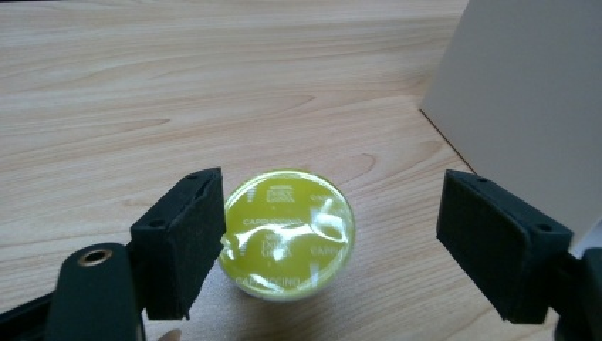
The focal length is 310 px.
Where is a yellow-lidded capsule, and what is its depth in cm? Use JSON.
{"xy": [288, 236], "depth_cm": 9.8}
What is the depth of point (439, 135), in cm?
20.7
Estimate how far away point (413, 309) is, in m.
0.135
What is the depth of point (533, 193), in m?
0.155
